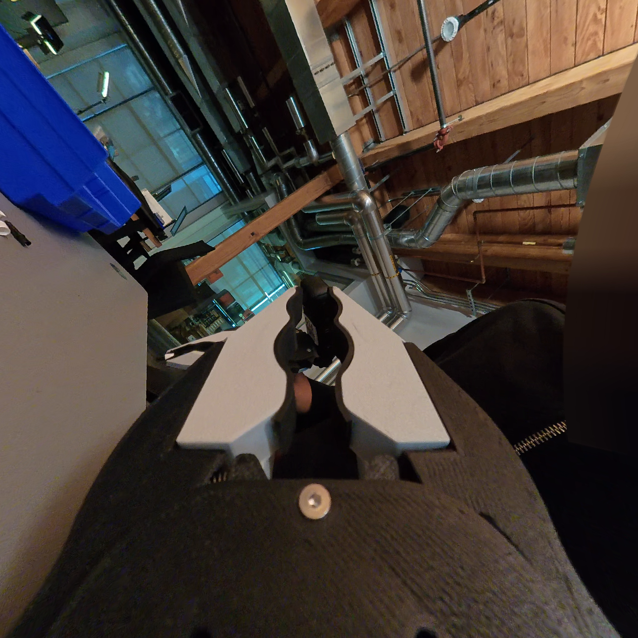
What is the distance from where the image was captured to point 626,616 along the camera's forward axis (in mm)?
142

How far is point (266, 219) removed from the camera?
2.854 meters

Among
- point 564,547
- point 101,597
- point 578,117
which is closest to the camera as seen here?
point 101,597

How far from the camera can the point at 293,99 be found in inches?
101.05

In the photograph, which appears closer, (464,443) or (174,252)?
(464,443)

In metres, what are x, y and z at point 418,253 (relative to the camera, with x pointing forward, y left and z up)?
(3.240, -1.201, 0.790)

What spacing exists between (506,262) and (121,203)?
9.517ft

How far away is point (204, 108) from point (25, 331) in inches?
224.09

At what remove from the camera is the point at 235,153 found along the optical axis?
183.33 inches

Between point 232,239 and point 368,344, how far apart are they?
9.494 feet

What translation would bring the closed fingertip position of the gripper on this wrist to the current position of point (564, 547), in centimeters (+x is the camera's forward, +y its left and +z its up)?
(1.8, -15.7, -16.0)

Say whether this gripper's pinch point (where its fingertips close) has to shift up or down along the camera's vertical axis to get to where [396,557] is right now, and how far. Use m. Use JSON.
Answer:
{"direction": "down", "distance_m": 0.053}

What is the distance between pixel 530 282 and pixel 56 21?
22.785 feet

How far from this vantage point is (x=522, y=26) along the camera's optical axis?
177.0cm

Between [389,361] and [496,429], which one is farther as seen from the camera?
[389,361]

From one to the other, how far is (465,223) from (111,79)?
644.8cm

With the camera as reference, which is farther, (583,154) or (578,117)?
(578,117)

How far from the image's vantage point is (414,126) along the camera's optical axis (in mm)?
2732

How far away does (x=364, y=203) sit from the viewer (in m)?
2.604

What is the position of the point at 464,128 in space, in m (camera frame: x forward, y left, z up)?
(2.066, -1.122, 1.474)

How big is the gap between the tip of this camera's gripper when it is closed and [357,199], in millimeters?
2762

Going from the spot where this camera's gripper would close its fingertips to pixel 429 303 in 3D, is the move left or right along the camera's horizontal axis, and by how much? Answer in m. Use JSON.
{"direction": "right", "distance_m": 1.419}

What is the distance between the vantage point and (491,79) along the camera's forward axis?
205.6 cm

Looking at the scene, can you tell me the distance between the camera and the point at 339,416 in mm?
334

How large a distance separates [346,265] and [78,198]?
3875mm

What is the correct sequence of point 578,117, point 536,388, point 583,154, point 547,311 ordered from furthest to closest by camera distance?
point 578,117
point 583,154
point 547,311
point 536,388

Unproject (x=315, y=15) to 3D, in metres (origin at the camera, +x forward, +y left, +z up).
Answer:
(2.118, 0.025, 2.402)
